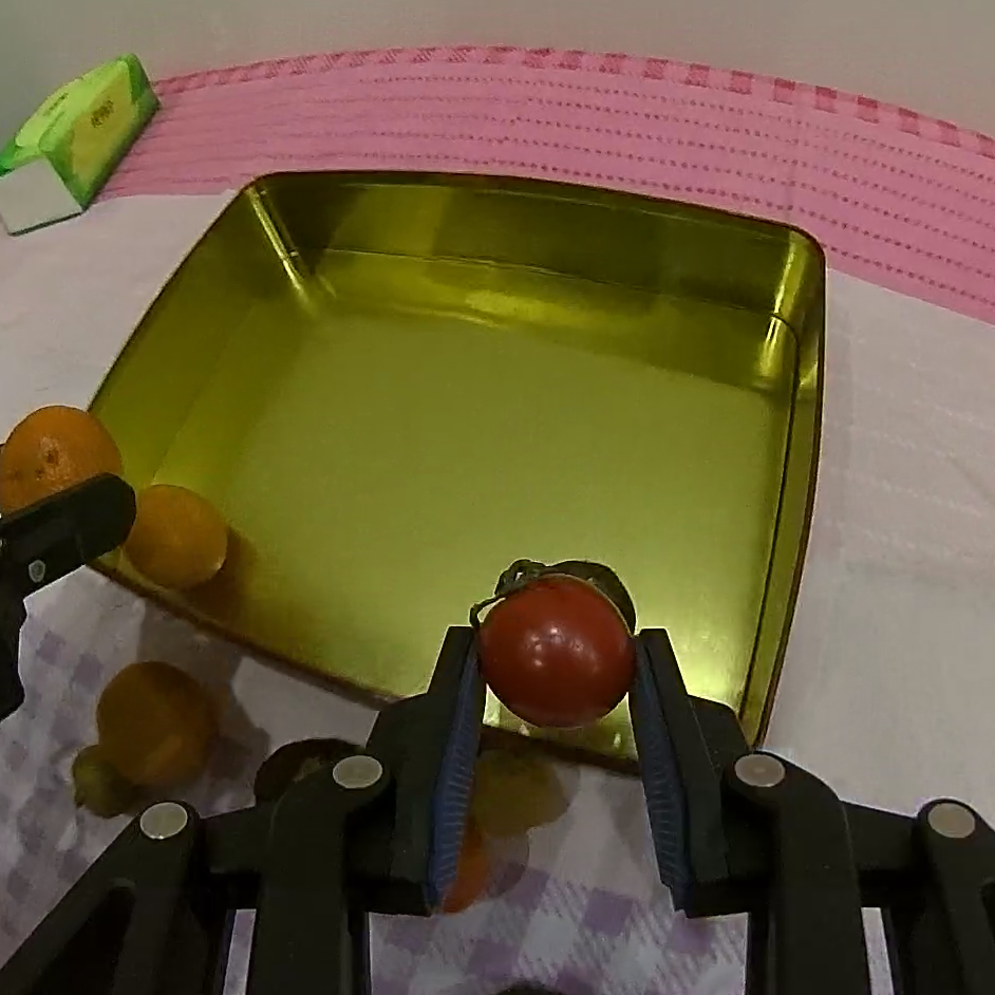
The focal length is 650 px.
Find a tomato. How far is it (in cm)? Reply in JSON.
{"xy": [557, 650], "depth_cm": 10.3}
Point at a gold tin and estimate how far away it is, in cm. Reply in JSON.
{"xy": [454, 399], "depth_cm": 23.4}
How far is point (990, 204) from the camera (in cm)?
26.5
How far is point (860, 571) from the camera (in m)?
0.194
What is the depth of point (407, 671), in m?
0.192
